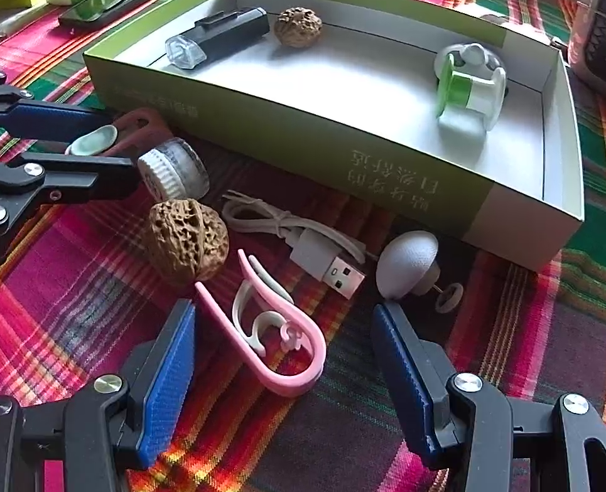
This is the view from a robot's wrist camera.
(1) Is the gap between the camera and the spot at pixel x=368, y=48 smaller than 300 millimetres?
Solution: Yes.
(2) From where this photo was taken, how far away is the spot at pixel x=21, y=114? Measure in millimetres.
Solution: 129 millimetres.
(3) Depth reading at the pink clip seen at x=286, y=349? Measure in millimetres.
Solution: 121 millimetres.
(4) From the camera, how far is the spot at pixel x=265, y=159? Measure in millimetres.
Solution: 161 millimetres.
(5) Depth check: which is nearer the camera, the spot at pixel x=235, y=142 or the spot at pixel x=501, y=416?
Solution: The spot at pixel x=501, y=416.
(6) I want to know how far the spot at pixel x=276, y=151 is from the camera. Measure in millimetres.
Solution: 154 millimetres.
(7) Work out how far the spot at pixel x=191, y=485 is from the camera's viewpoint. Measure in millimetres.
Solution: 97 millimetres.
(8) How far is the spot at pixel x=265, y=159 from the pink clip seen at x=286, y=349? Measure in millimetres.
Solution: 81 millimetres.
